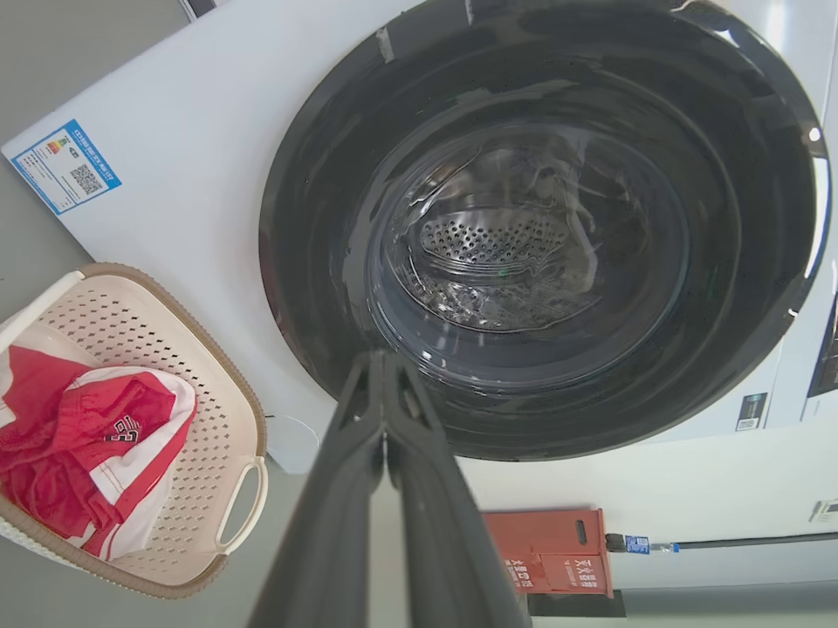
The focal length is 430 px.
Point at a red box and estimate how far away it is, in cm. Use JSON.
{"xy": [551, 543], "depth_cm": 142.2}
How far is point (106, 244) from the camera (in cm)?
48.1
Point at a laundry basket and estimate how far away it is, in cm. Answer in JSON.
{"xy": [108, 310], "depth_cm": 44.5}
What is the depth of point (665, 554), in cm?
154.2
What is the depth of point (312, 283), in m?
0.43
